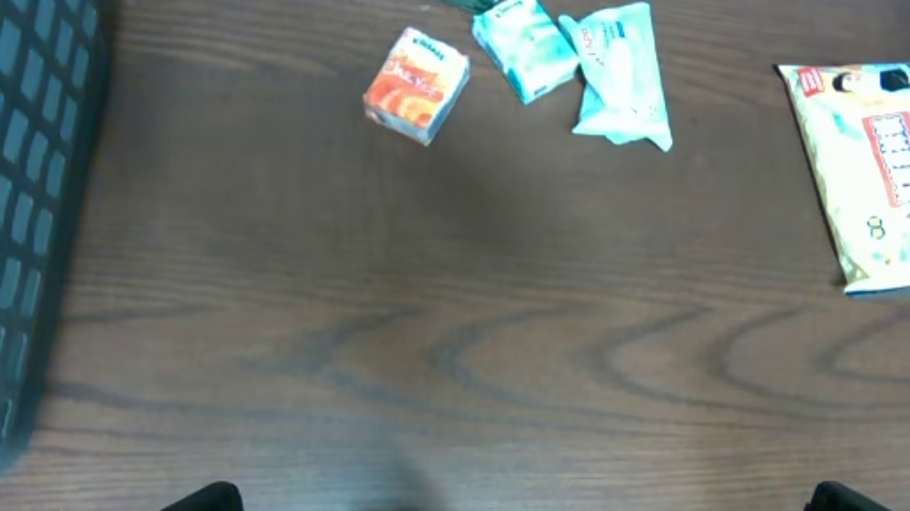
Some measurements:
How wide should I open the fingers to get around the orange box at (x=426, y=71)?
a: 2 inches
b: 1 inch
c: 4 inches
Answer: a
